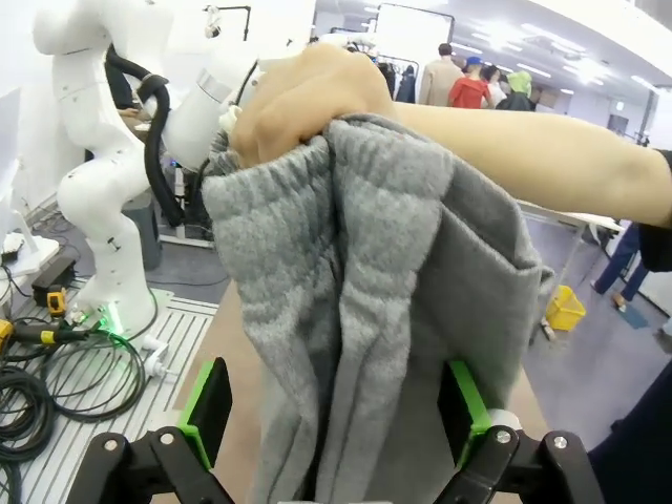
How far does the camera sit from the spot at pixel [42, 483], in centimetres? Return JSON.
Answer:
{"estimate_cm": 41.3}
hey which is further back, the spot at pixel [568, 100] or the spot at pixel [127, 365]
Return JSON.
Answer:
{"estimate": "spot at pixel [568, 100]"}
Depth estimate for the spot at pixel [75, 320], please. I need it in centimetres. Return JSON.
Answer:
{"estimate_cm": 67.4}
